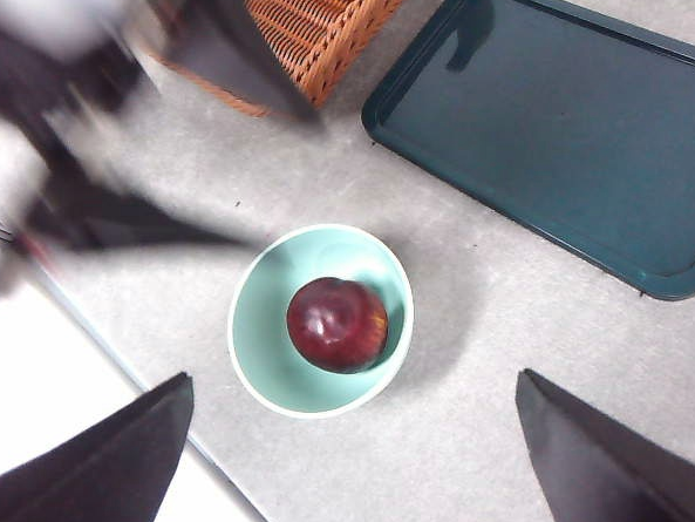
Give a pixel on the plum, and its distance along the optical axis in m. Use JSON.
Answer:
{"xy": [338, 324], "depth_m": 0.309}

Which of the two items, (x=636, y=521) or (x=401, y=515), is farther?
(x=401, y=515)

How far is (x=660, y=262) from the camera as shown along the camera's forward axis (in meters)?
0.315

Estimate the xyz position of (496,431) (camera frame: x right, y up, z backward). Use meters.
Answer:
(0.089, -0.102, -0.317)

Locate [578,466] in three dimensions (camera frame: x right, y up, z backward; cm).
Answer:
(4.1, -3.6, -9.3)

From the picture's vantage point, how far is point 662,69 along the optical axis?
35.3cm

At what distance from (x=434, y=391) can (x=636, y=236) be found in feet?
0.517

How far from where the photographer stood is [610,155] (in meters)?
0.346

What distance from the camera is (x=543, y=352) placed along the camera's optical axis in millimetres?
323

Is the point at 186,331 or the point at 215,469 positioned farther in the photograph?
the point at 186,331

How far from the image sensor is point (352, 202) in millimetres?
403

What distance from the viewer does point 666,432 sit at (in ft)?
0.946

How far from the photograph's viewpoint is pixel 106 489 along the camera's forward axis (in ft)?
0.287

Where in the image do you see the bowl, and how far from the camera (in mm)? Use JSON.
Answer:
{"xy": [258, 334], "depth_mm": 345}

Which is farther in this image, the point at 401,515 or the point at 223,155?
the point at 223,155

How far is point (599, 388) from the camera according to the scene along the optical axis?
30.6 centimetres

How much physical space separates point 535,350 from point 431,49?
248mm

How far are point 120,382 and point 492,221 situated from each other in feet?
1.005

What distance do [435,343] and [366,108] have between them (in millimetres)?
195
